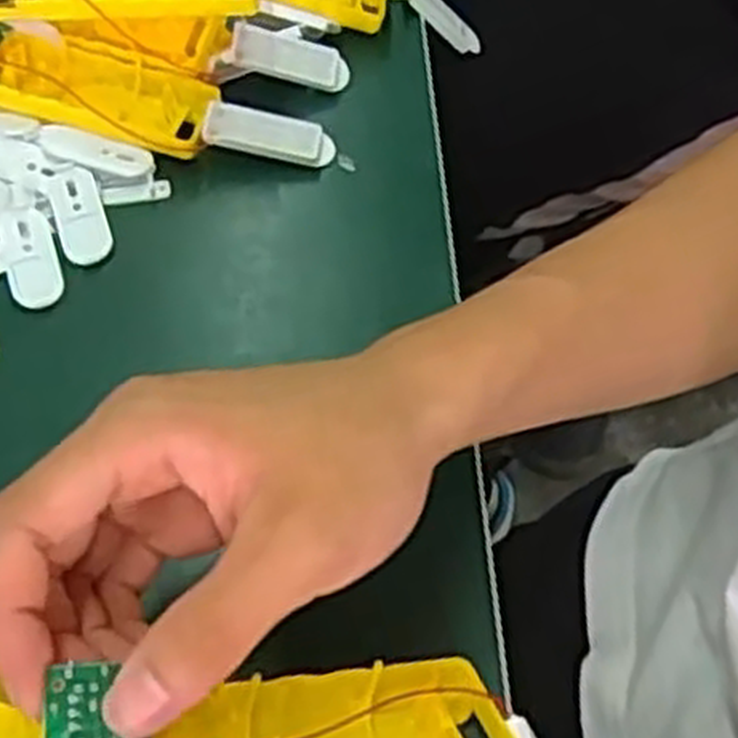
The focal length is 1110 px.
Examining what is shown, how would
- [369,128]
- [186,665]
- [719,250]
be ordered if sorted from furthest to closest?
[369,128] > [719,250] > [186,665]

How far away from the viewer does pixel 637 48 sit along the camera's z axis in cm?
73.5

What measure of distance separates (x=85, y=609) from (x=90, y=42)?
0.283m

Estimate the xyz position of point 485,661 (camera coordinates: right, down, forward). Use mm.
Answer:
(35, 86, 344)

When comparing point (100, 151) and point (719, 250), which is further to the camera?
point (100, 151)

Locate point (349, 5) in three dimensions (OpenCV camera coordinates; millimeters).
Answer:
(-10, -181, 532)

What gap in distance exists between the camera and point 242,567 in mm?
277

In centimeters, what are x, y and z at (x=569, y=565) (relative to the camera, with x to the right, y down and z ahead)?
(9.1, 8.7, 51.7)

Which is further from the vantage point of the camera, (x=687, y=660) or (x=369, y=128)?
(x=369, y=128)

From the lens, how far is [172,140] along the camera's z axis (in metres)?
0.477

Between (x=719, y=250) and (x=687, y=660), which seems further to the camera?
(x=687, y=660)

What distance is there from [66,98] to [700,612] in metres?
0.341

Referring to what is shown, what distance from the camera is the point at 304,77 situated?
0.507 m

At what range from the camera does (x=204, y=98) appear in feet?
1.625

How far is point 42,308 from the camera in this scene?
433 mm

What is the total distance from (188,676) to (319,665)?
2.49 inches

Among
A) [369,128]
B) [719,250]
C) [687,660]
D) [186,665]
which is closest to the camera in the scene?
[186,665]

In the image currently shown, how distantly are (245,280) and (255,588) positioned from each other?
20.0 centimetres

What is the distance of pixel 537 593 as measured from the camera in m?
0.517

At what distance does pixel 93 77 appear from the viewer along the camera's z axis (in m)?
0.492

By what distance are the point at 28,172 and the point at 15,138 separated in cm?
1.8

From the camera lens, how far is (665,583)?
48.0cm

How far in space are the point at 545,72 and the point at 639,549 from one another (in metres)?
0.376
